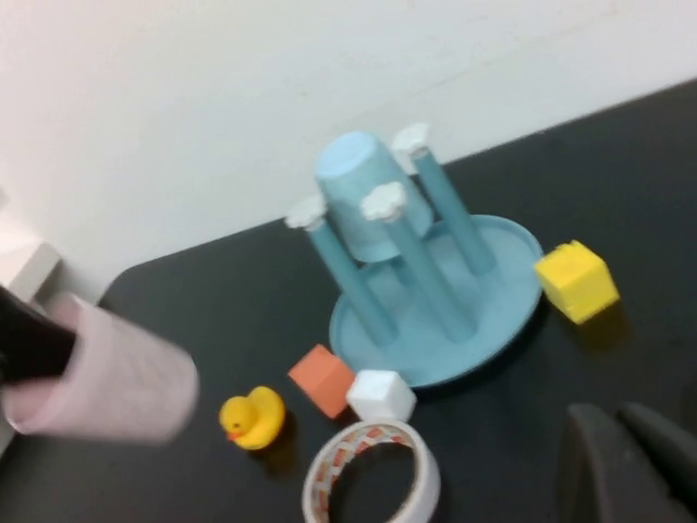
Claim one: the yellow duck at (253, 418) sits left of the yellow cube at (579, 288). Claim two: the yellow duck at (253, 418) sits right of the yellow cube at (579, 288). Which claim is false, the first claim or the second claim? Answer in JSON.
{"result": "the second claim"}
Cropping away the lower part of the picture bit by bit, which of the yellow duck at (253, 418) or the yellow cube at (579, 288) is the last to remain? Answer in JSON.
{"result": "the yellow cube"}
If you swept your gaze across the photo from one side edge to the other, which edge, left or right, should you start from to reach the yellow cube at (579, 288) as late as possible? Answer in JSON.
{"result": "left"}
Trimming the picture strip by strip from its top, does the yellow cube at (579, 288) survive longer than the yellow duck at (253, 418)? Answer in JSON.
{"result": "no"}
